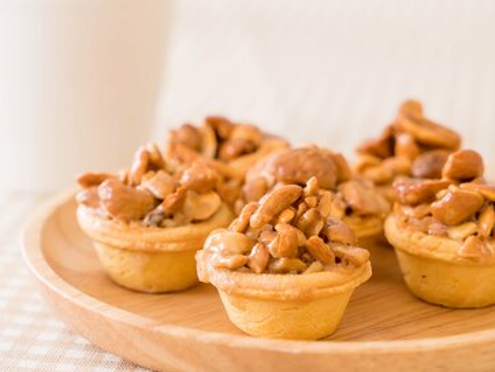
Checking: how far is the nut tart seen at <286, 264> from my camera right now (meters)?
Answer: 0.534 meters
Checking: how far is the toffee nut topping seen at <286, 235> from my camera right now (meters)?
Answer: 0.531 meters
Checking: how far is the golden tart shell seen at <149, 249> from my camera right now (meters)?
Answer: 0.574 meters
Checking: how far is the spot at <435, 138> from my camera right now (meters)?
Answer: 0.619 meters
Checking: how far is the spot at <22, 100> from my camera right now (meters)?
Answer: 0.708 meters
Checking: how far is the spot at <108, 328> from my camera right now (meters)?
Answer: 0.540 meters
